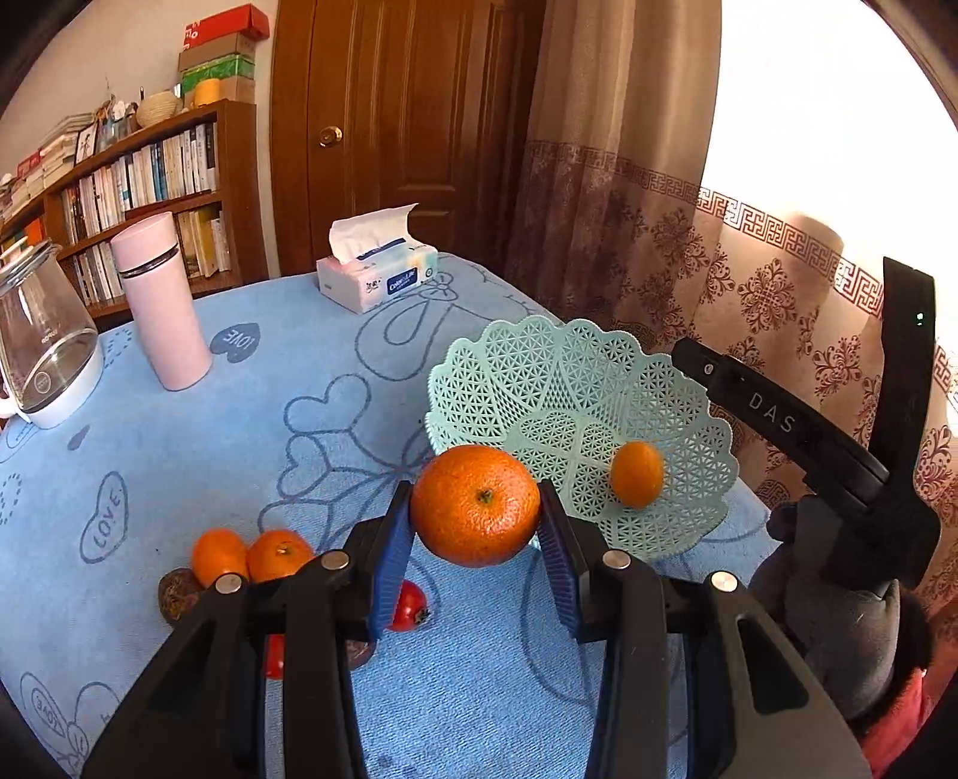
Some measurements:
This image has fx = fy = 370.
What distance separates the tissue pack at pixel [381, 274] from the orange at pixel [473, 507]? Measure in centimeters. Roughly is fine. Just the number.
35
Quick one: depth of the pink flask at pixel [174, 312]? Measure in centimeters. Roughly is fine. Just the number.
24
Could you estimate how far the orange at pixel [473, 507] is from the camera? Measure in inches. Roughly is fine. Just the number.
4
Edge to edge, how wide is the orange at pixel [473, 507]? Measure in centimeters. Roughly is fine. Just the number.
4
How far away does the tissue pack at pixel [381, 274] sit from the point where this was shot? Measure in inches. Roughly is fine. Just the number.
15
